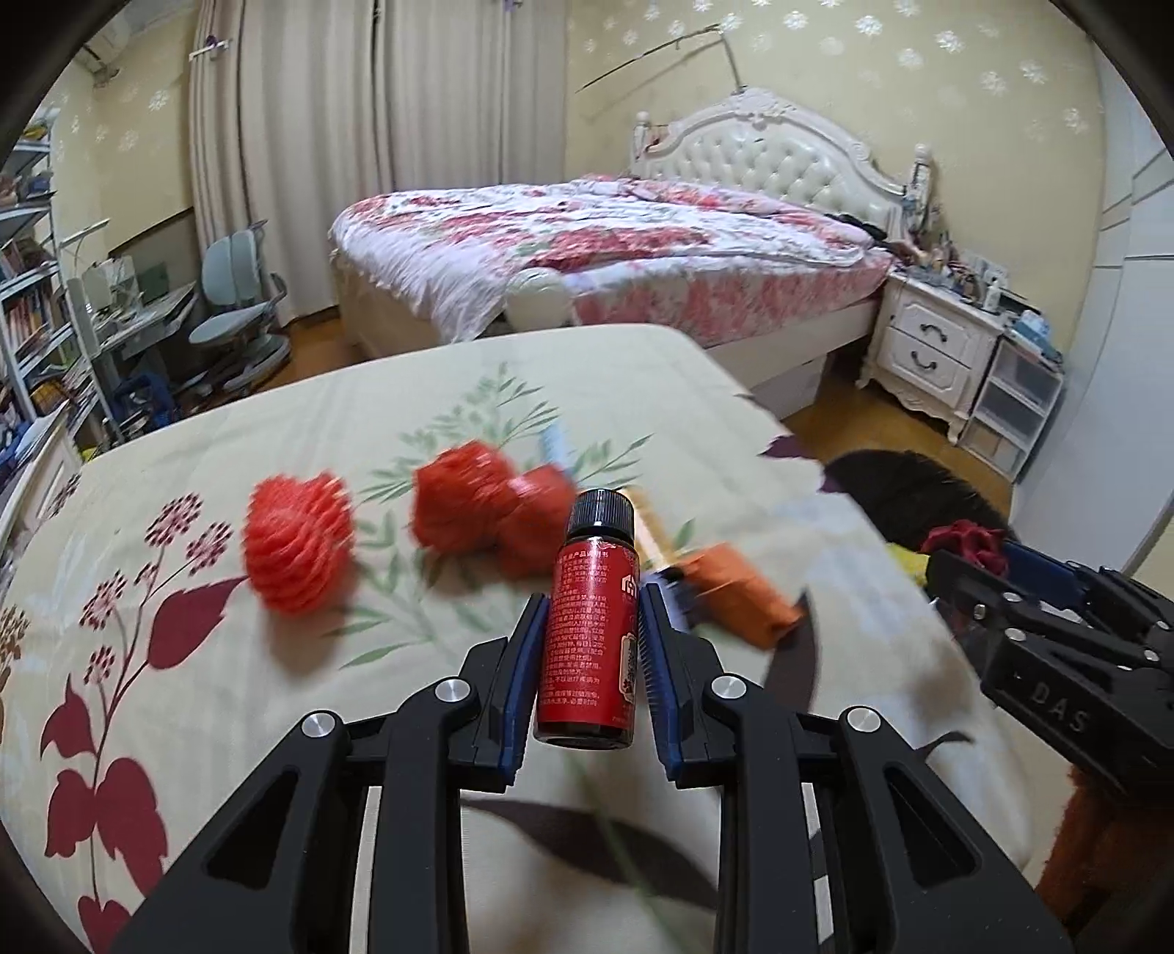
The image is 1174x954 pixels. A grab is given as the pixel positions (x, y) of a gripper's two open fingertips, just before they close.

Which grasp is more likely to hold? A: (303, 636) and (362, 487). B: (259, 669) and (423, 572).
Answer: A

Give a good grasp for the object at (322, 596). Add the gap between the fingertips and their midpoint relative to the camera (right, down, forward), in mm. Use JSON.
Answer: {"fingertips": [[238, 589], [379, 509]], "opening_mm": 82, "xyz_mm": [-130, 25, 177]}

